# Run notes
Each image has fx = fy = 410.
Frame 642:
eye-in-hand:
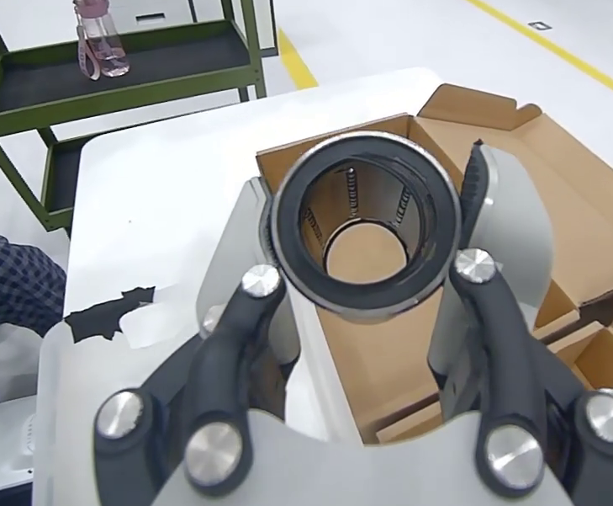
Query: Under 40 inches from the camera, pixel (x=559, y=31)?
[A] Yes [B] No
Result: [B] No
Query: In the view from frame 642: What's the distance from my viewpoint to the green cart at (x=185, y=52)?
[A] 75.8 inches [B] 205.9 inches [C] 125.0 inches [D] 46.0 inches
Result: [D] 46.0 inches
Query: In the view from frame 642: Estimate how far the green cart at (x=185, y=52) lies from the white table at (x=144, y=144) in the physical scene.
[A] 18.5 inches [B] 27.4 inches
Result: [B] 27.4 inches
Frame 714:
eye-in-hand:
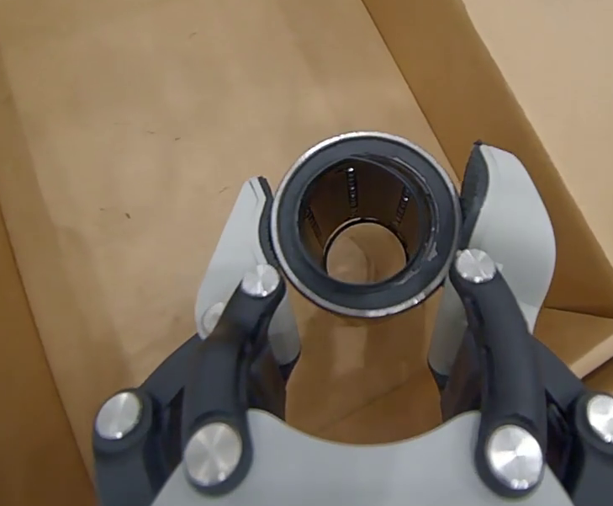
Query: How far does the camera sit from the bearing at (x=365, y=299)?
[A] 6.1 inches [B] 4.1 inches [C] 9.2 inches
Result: [B] 4.1 inches
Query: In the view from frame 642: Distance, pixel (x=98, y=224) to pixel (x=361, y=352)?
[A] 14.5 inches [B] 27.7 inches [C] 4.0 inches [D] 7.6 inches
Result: [A] 14.5 inches
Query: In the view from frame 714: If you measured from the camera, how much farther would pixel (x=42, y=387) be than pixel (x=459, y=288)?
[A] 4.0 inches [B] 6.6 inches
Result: [A] 4.0 inches
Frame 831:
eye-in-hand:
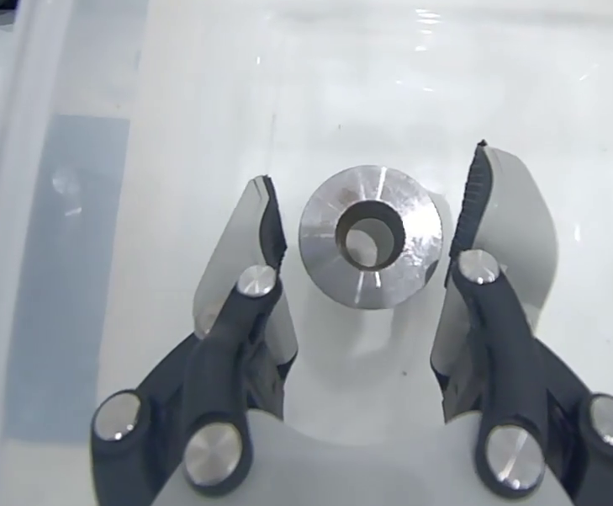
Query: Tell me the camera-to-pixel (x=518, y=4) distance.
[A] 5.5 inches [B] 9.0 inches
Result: [A] 5.5 inches
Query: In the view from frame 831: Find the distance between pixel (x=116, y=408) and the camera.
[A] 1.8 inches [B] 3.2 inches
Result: [B] 3.2 inches
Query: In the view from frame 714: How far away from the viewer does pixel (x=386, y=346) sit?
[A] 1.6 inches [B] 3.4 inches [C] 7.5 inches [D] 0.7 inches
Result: [C] 7.5 inches
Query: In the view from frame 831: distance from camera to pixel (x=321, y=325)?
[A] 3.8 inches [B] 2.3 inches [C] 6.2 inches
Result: [C] 6.2 inches
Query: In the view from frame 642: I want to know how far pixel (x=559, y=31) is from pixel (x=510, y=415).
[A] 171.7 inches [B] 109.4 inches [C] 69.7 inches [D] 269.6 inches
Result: [B] 109.4 inches
